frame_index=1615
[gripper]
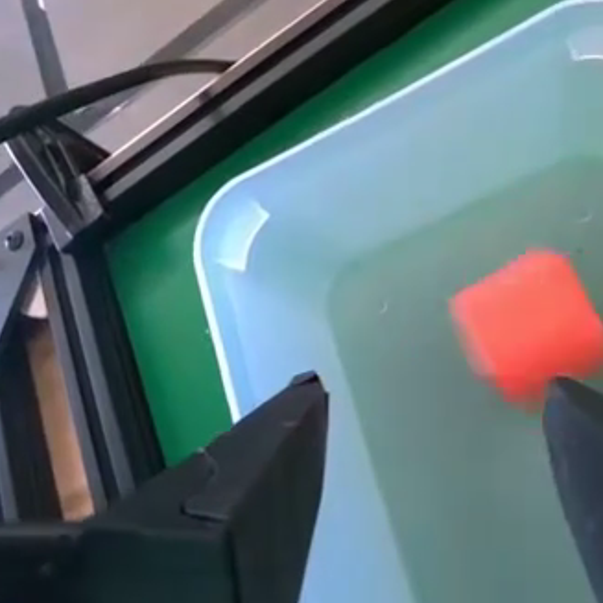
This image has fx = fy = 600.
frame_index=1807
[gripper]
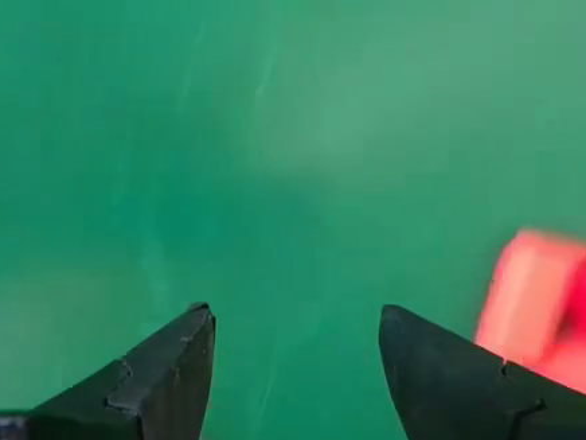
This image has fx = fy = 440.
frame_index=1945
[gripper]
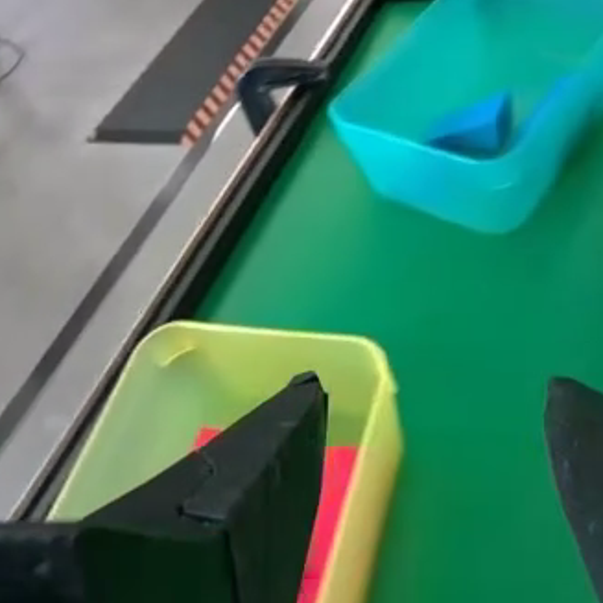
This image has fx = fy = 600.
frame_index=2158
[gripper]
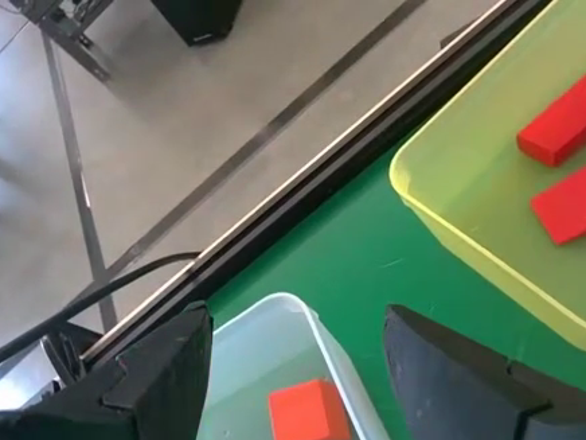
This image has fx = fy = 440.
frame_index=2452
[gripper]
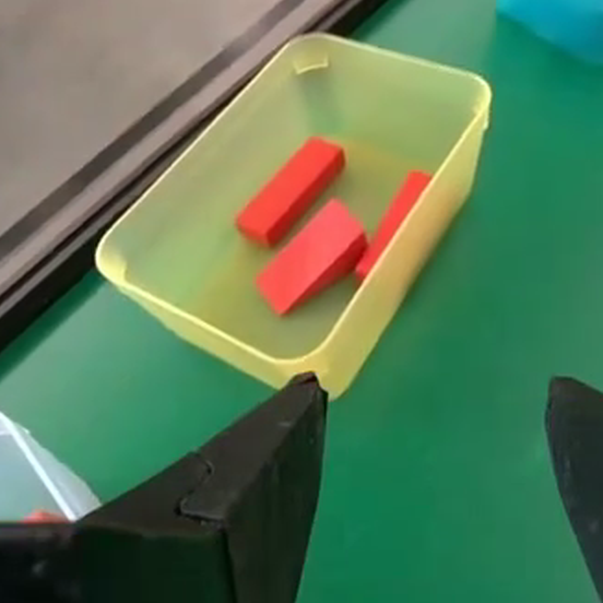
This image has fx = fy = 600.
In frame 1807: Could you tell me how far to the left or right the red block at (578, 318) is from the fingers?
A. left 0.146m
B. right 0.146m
B
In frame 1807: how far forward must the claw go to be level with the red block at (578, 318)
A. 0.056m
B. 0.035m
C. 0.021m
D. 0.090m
D
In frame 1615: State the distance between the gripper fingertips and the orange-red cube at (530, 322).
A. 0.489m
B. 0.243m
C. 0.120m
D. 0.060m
D
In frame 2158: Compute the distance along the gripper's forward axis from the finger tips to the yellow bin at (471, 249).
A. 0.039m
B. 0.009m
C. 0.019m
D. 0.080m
D
